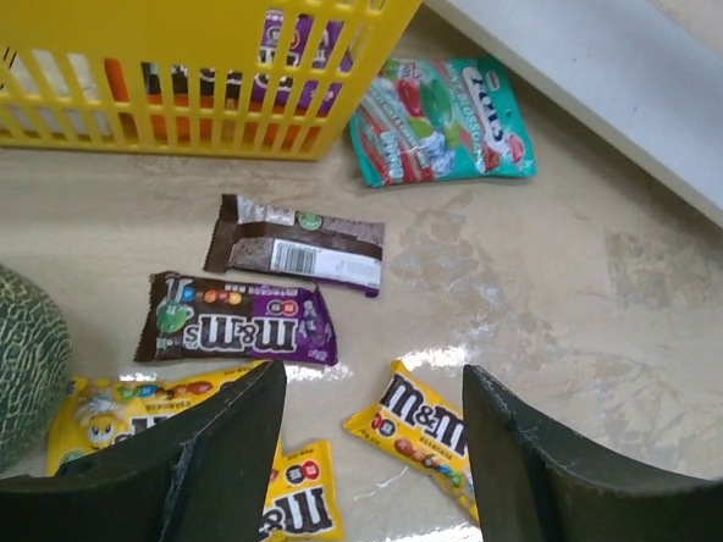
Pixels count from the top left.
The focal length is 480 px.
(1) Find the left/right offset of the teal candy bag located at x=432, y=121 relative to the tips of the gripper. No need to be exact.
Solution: 4cm to the right.
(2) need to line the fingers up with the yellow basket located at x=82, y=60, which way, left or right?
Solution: Left.
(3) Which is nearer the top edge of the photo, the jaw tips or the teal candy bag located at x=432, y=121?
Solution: The teal candy bag located at x=432, y=121.
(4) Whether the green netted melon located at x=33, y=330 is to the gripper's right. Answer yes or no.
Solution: No.
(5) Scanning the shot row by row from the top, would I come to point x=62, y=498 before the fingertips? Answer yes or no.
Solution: No.
